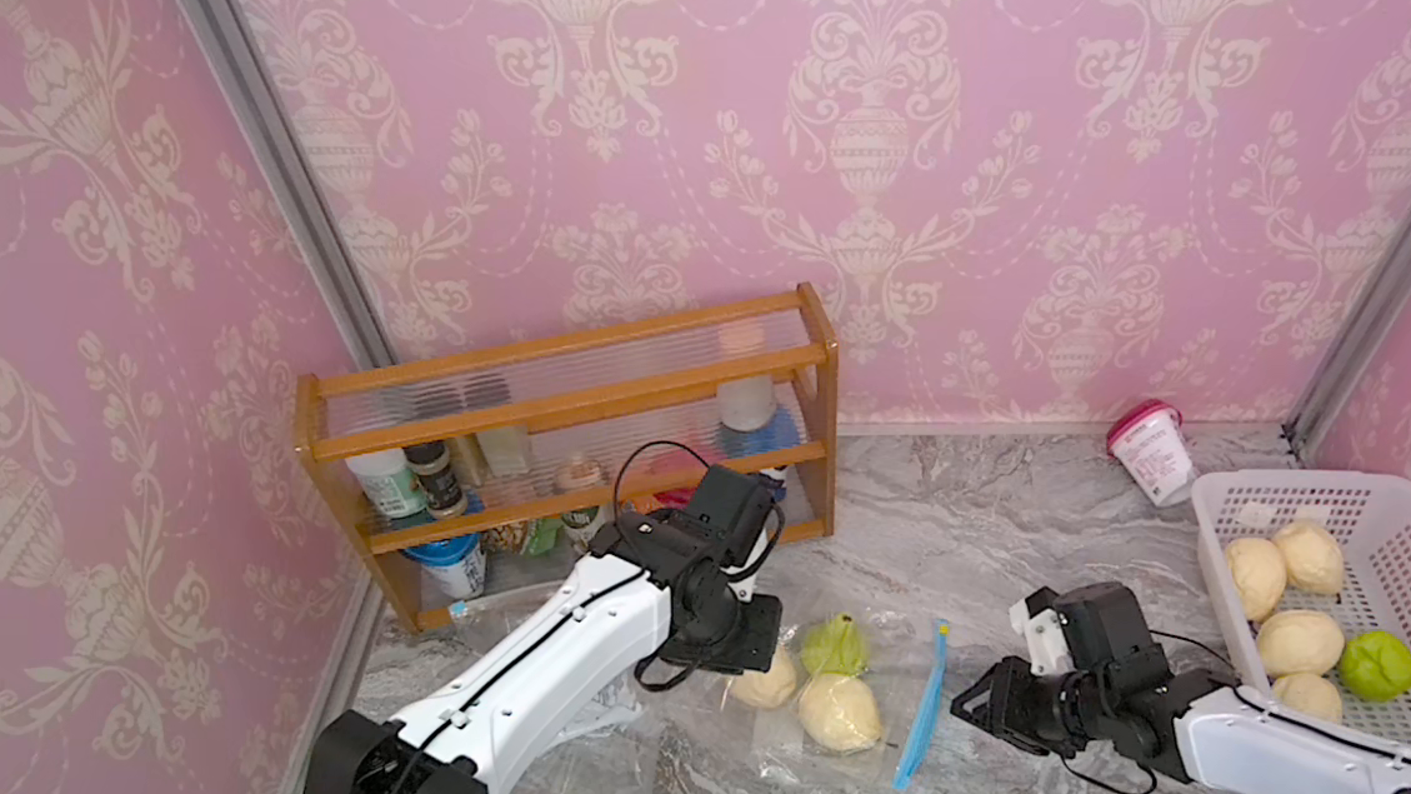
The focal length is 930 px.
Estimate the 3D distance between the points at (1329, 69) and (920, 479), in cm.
59.7
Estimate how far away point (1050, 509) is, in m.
1.142
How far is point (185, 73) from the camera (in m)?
0.823
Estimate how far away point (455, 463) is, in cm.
91.9
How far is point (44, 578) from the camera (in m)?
0.675
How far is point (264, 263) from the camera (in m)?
0.928
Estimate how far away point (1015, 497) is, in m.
1.163
